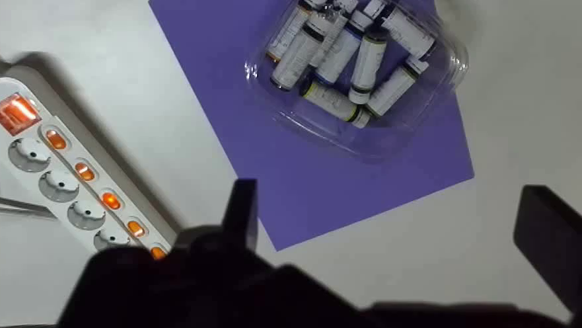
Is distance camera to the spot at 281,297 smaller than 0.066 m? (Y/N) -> N
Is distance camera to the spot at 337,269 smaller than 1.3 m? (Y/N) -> Y
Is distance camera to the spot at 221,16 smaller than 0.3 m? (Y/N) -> N
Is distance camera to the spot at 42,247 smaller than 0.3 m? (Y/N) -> N
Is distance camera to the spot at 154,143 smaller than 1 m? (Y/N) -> Y
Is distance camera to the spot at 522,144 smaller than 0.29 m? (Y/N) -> N
